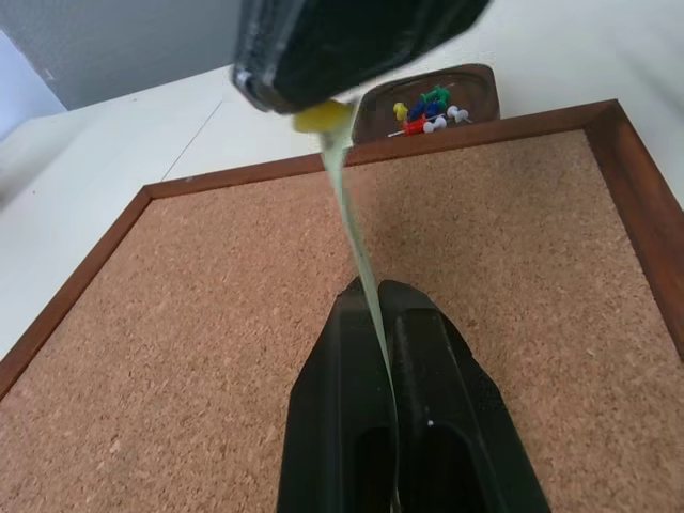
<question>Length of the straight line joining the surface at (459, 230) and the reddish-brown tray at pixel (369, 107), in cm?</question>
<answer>14.5 centimetres</answer>
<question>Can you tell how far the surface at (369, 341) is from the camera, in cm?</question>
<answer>6.9 centimetres</answer>
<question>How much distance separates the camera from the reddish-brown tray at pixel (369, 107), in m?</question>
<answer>0.283 metres</answer>
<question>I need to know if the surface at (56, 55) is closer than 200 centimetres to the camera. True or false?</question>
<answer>True</answer>
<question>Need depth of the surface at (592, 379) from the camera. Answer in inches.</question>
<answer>4.6 inches</answer>
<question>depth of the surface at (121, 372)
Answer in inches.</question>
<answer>6.9 inches</answer>
